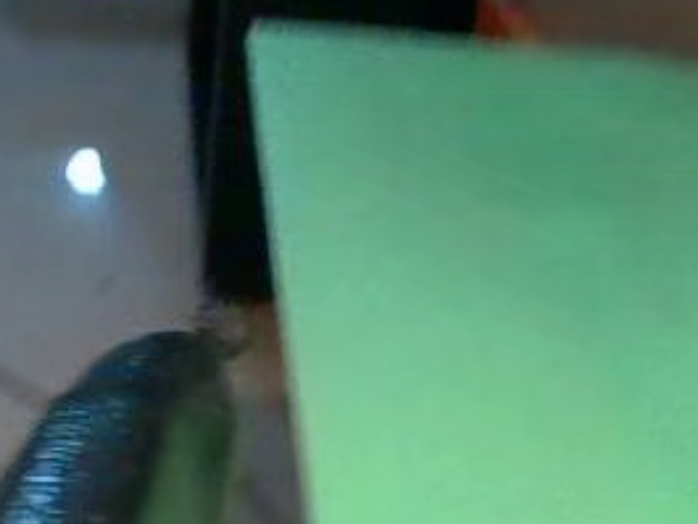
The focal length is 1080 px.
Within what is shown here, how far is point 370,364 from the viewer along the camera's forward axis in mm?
376

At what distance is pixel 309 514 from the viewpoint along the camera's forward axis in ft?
1.038

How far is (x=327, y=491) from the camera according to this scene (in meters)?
0.323

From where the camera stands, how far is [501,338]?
40.0cm

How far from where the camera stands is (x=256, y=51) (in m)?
0.594

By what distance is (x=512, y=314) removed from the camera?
41.5 centimetres

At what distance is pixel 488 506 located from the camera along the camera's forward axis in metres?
0.327

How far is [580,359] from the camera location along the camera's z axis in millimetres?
396

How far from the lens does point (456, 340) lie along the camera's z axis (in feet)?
1.295

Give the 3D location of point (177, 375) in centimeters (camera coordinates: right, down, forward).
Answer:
(-1.4, 0.9, 8.7)

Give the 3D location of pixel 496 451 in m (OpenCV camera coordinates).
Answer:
(0.049, 0.063, 0.347)
